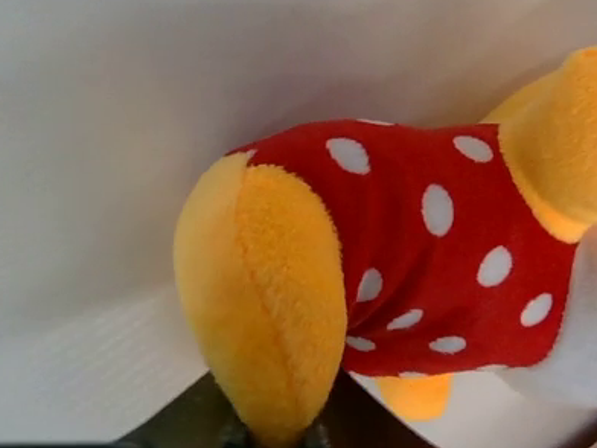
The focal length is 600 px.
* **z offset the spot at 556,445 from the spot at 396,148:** 24.0 cm
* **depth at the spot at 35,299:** 13.9 cm
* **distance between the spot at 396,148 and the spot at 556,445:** 31.5 cm
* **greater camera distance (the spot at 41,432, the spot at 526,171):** the spot at 41,432
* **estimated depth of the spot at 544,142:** 12.0 cm
